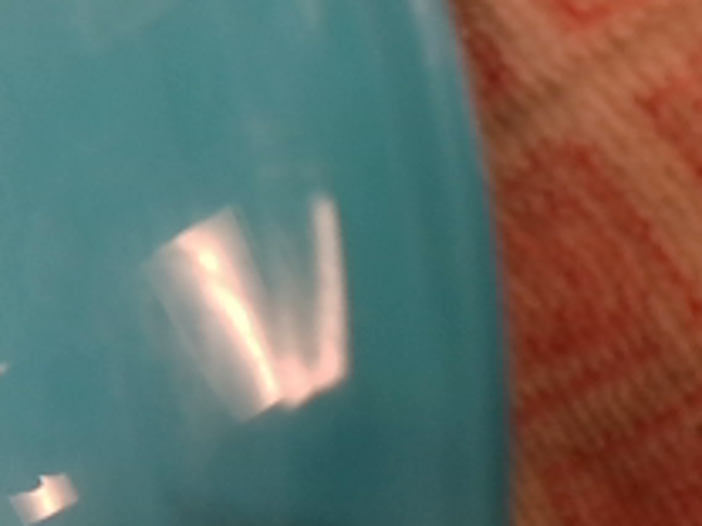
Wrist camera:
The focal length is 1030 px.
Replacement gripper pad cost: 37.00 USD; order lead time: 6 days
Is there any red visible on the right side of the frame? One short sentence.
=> Yes, there is red on the right side.
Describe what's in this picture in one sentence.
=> A blurry close-up of a shiny teal surface with bright light reflections, next to a red and tan patterned fabric.
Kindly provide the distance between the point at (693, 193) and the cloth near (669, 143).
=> Best guess: 0.4 centimeters.
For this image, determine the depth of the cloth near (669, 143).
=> I'd say 7.0 centimeters.
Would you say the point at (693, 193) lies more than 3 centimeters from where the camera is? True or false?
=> true
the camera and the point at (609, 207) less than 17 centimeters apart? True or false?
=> true
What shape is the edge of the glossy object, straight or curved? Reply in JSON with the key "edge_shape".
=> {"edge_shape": "curved"}
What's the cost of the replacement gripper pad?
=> 37.00 USD
